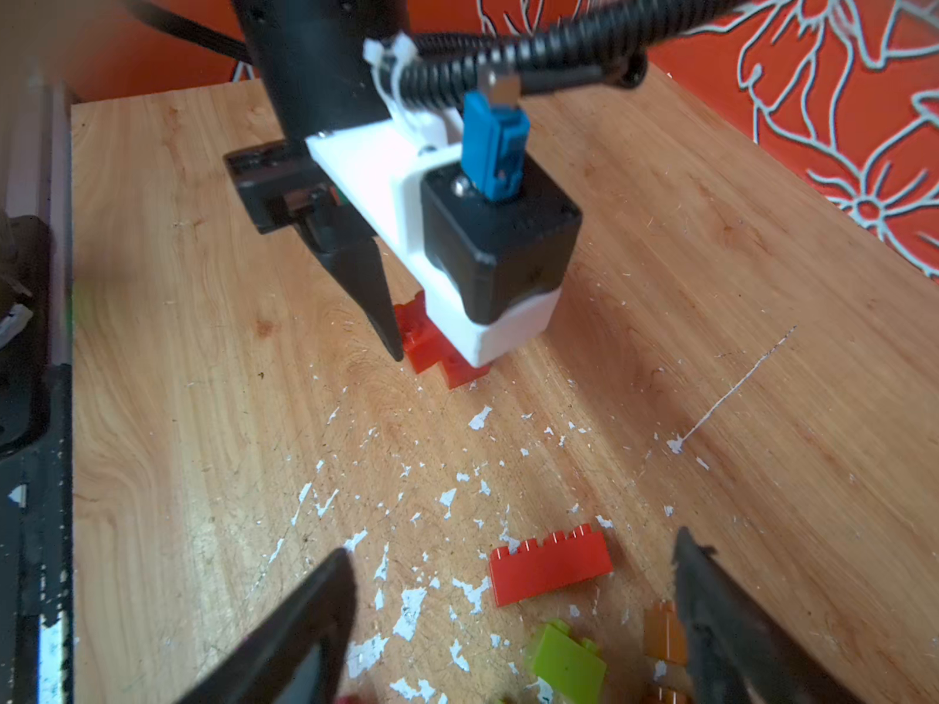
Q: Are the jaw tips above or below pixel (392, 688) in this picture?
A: The jaw tips appear above pixel (392, 688) in the picture.
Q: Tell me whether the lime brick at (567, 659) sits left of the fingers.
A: Nope
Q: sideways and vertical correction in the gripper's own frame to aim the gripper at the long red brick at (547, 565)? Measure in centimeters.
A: It's 1.6 centimeters to the right and 10.3 centimeters down in the gripper's frame.
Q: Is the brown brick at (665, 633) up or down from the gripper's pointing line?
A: In the gripper's own frame, the vertical direction toward the brown brick at (665, 633) is down.
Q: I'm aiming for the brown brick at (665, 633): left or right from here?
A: The answer is right.
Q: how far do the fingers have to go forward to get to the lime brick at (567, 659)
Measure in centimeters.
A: About 4.3 centimeters, forward only.
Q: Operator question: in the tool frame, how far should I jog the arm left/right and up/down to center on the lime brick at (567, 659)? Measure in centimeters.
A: In gripper coordinates, pointing the fingers straight at the lime brick at (567, 659) calls for a shift of 2.4 centimeters to the right and 12.2 centimeters down.
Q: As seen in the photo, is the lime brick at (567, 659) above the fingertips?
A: Nope.
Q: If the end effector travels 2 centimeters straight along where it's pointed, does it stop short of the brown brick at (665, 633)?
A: Yep
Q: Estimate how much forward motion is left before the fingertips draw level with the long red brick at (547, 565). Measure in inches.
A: 3.0 inches or so.
